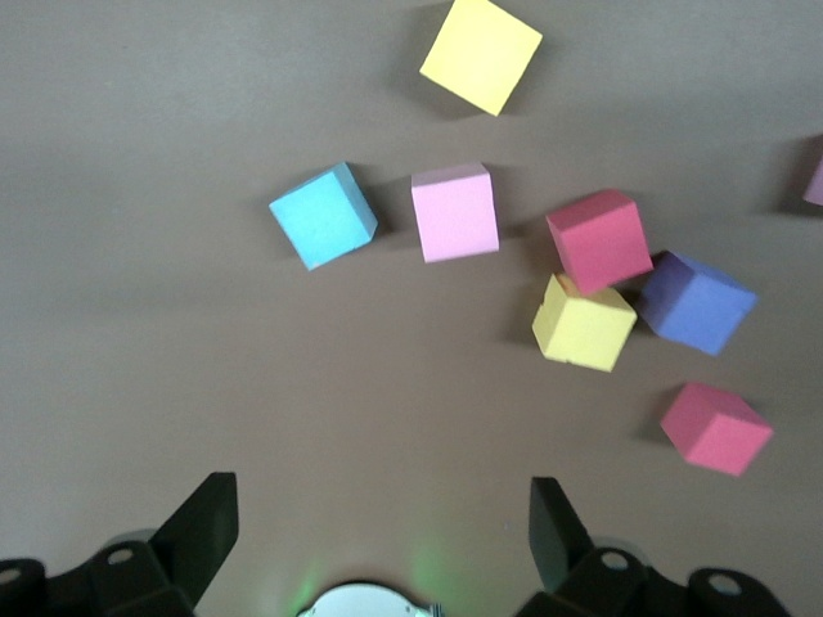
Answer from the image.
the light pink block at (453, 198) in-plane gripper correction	3.8 cm to the right, 13.0 cm up.
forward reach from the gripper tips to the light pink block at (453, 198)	22.4 cm.
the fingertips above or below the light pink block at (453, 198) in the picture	Below.
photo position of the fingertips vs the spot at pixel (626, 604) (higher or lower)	Higher.
